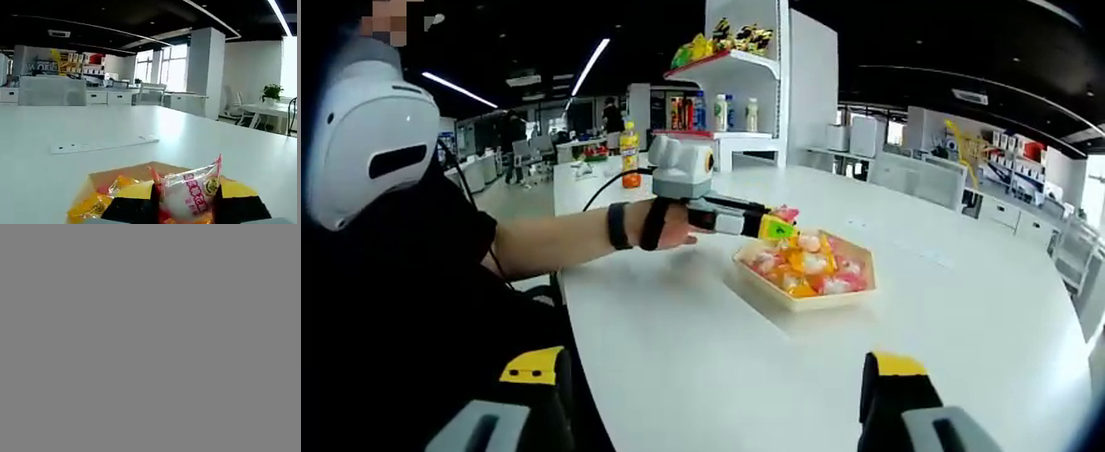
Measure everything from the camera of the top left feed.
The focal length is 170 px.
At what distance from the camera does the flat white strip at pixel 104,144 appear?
41.3 cm
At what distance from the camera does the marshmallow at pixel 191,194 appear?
8.4 cm
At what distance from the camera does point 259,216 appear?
5.1 cm
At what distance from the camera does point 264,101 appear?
224.2 cm
